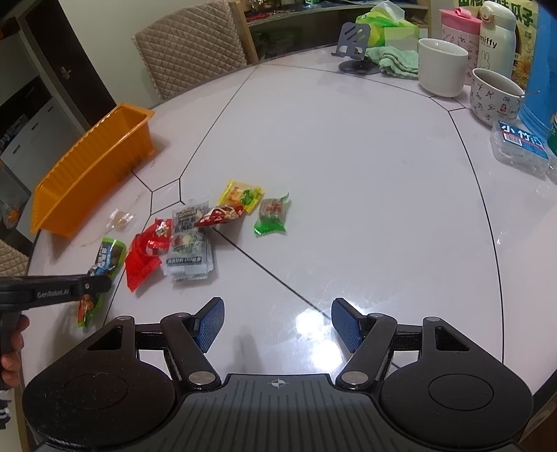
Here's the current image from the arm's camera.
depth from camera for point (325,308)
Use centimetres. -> 19.4
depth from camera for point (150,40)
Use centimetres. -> 75.3
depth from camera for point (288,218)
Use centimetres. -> 24.8
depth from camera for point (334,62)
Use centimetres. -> 44.0
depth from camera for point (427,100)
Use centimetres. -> 31.2
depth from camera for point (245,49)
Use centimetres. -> 85.7
